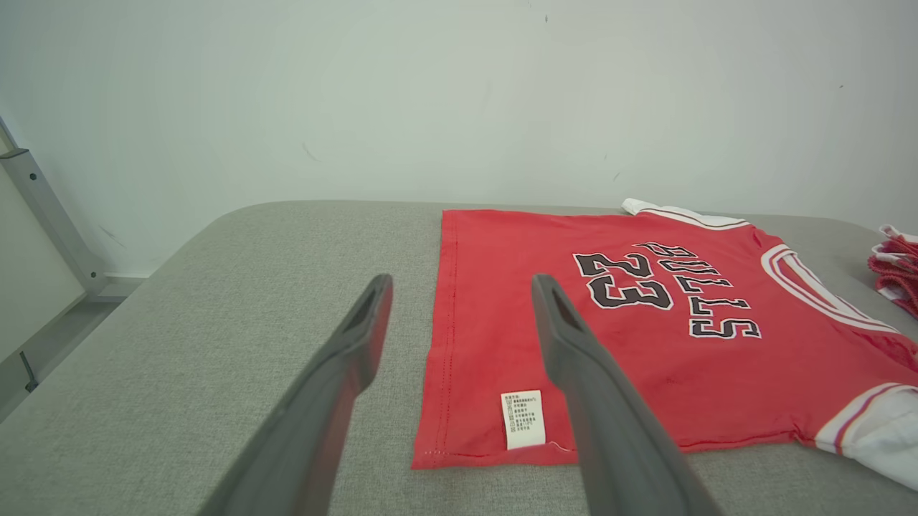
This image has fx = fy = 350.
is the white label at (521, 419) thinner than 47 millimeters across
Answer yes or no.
Yes
